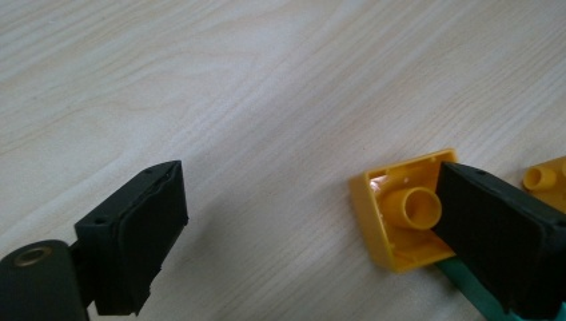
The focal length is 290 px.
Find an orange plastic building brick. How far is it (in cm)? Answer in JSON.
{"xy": [398, 206], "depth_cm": 9.6}
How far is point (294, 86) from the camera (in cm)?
12.8
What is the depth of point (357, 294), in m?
0.10
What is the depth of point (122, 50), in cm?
13.1
